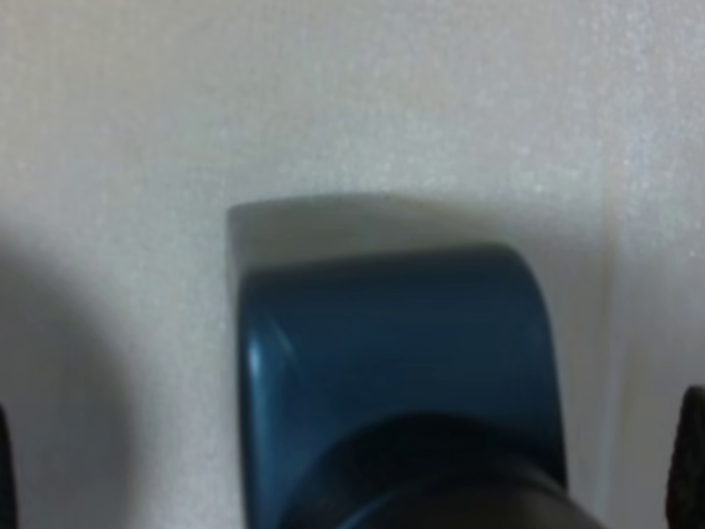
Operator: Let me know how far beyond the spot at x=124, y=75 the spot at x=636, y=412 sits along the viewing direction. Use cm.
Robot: 3.2
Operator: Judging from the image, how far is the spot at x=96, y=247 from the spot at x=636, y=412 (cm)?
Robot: 13.1
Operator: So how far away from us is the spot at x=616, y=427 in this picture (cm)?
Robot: 21.5
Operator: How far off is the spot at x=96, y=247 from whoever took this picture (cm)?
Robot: 18.7
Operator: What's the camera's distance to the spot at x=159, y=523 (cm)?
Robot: 19.9
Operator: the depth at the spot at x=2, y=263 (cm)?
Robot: 18.4
